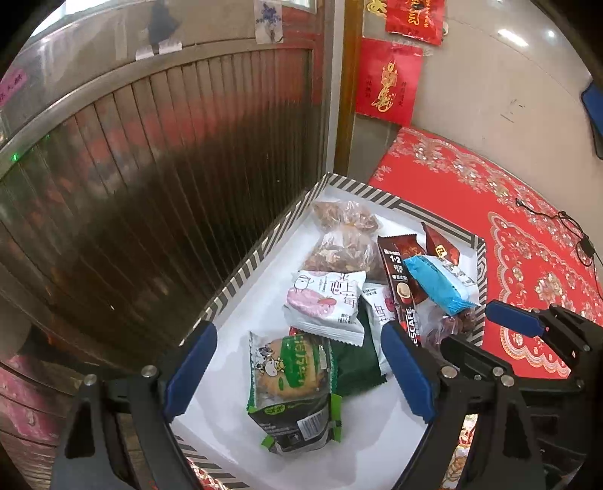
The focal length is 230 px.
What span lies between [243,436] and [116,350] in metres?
0.23

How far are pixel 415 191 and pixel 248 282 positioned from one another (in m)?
0.29

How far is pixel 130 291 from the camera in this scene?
0.24m

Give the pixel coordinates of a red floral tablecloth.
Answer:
[528, 234]

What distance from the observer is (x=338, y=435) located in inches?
5.29

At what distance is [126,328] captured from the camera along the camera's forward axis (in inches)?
9.53

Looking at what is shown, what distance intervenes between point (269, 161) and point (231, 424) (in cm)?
42.9

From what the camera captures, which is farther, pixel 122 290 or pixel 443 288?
pixel 122 290

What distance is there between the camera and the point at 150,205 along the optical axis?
8.98 inches

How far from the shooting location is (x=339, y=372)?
0.16 meters

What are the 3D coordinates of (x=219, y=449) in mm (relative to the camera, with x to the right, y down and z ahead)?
(-63, 152, 129)

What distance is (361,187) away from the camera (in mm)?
270

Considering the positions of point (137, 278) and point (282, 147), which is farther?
point (282, 147)

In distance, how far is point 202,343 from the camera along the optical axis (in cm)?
9.1

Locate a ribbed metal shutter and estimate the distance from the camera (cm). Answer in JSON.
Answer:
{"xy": [170, 170], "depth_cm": 23.4}

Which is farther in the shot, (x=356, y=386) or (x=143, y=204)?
(x=143, y=204)

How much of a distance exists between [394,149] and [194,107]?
1.276ft

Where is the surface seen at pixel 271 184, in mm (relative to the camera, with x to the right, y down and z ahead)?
(-56, -158, 467)

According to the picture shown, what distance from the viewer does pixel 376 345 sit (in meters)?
0.17
